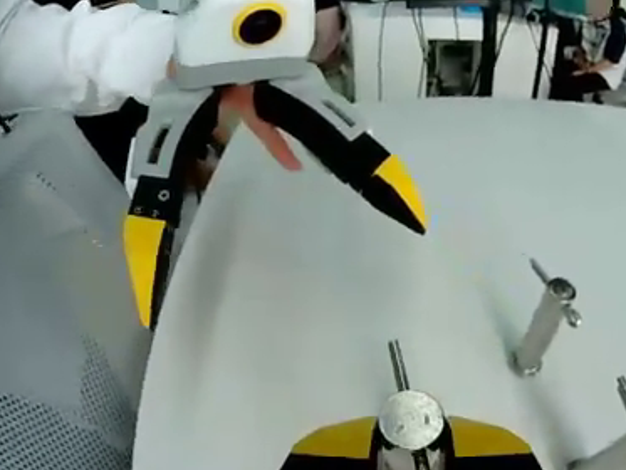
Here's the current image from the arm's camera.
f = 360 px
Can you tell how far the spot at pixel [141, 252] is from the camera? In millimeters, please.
roughly 146 millimeters
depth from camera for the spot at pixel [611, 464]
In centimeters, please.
roughly 7.1 centimeters
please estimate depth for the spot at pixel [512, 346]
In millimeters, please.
roughly 165 millimeters
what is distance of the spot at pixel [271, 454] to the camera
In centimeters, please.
roughly 14.8 centimeters
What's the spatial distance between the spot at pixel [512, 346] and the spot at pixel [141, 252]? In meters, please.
roughly 0.193 meters
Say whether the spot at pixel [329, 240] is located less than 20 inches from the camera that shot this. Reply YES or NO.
YES
